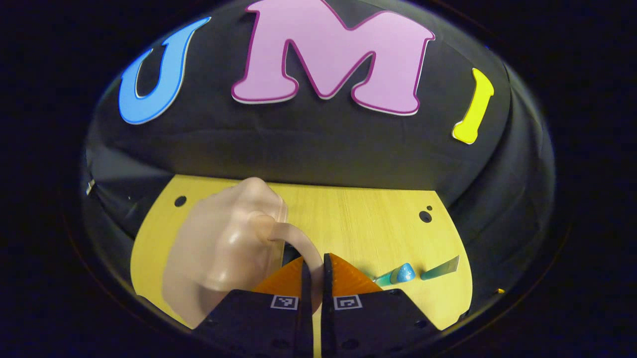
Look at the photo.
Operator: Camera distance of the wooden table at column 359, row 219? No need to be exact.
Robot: Approximately 427 mm.
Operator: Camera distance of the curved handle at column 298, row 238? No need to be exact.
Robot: Approximately 123 mm.
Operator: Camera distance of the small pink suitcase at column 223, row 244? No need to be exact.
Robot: Approximately 120 mm.
